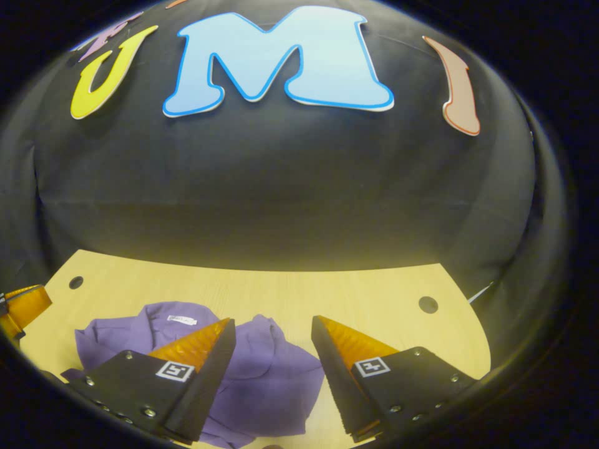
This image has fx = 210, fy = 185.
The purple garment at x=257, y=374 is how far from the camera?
19.4 cm.
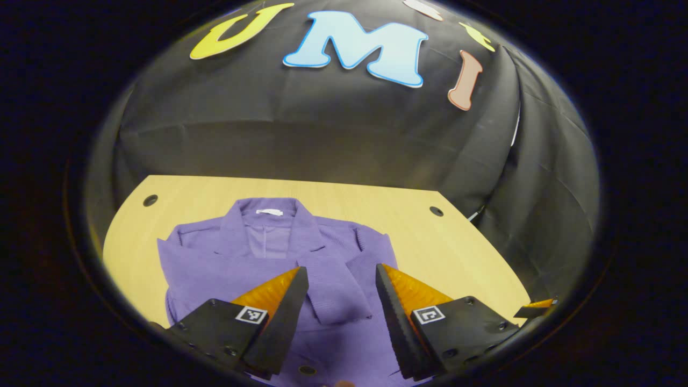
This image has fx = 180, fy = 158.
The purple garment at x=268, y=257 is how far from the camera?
24.9 cm.
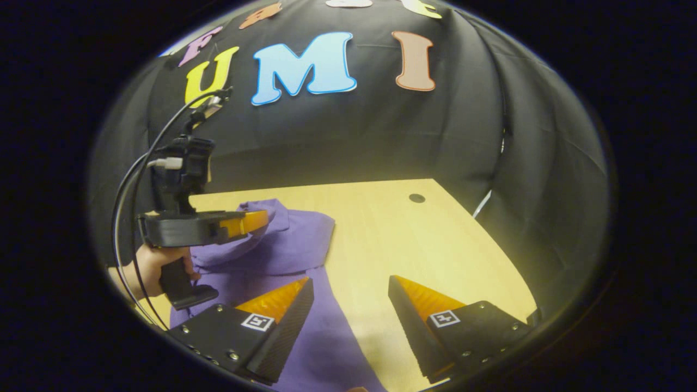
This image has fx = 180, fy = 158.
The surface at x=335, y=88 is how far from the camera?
42.4 cm.
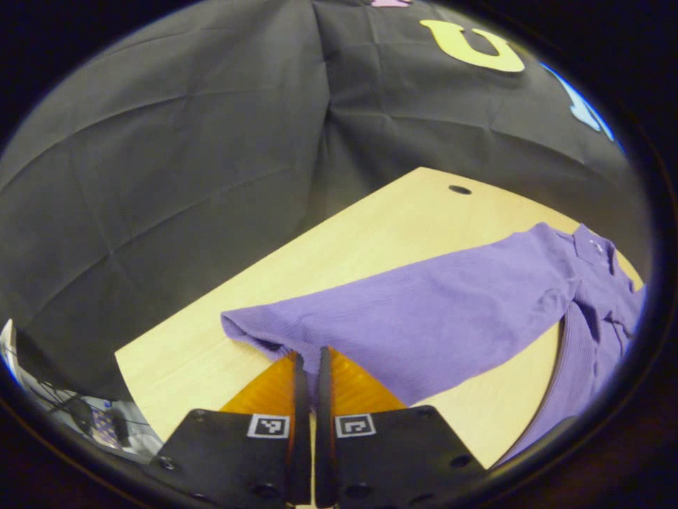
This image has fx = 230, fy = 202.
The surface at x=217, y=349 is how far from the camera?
15.6 cm.
